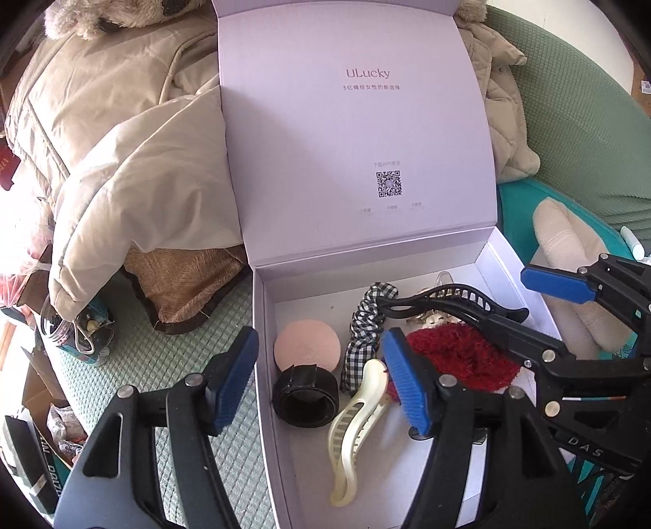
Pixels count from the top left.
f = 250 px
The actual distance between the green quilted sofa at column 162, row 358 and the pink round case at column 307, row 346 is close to 14.8 cm.
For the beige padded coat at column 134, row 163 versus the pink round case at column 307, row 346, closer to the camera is the beige padded coat.
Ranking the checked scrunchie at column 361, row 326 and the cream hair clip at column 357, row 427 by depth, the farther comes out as the checked scrunchie.
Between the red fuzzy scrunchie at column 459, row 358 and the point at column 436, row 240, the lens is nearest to the red fuzzy scrunchie at column 459, row 358.
